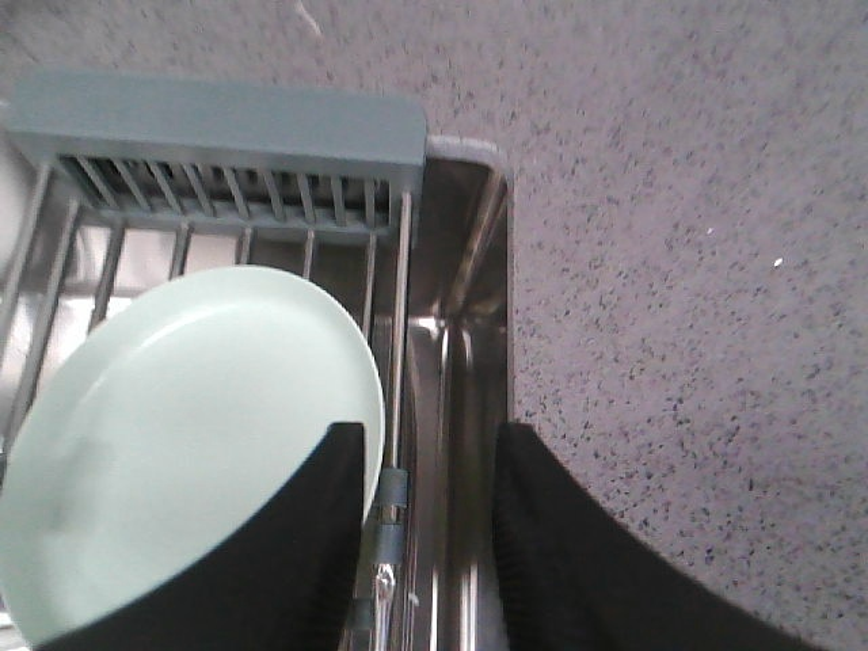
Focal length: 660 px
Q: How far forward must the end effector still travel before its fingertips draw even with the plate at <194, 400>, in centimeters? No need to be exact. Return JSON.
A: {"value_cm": 18}
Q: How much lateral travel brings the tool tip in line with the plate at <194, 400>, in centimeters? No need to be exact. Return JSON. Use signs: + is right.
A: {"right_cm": -11}
